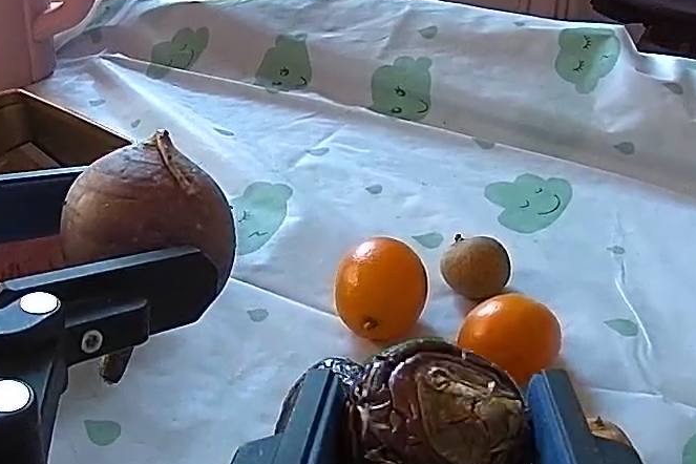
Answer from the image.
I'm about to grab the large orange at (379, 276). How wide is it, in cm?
~3.4 cm
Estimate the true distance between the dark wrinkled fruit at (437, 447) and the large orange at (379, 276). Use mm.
~128 mm
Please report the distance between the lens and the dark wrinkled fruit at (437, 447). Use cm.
~10.2 cm
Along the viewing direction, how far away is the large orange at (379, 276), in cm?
~22.8 cm
